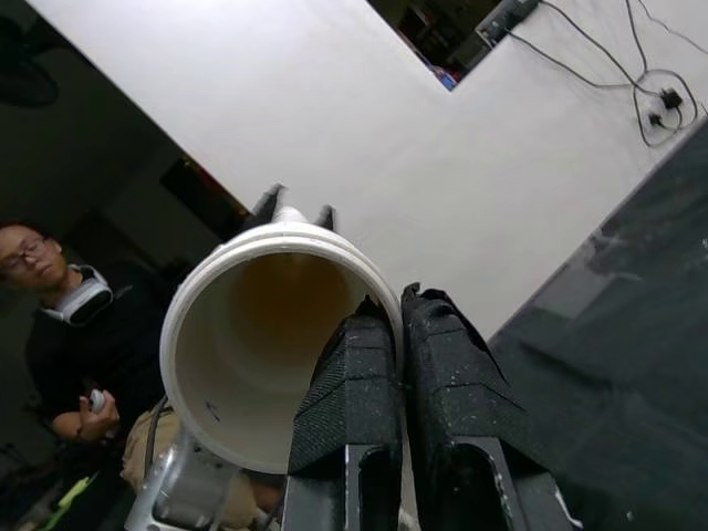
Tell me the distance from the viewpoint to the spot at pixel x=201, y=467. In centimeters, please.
From where the picture was taken, the spot at pixel x=201, y=467 is about 31.9 centimeters away.

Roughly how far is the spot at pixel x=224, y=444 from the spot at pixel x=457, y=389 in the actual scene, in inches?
The spot at pixel x=224, y=444 and the spot at pixel x=457, y=389 sit about 2.3 inches from each other.

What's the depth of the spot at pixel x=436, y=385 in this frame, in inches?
The spot at pixel x=436, y=385 lies at roughly 2.6 inches from the camera.

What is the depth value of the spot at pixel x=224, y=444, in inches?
From the lens, the spot at pixel x=224, y=444 is about 3.8 inches away.

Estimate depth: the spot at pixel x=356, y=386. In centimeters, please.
The spot at pixel x=356, y=386 appears at a camera distance of 6.6 centimeters.

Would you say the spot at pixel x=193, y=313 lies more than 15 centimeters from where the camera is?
No

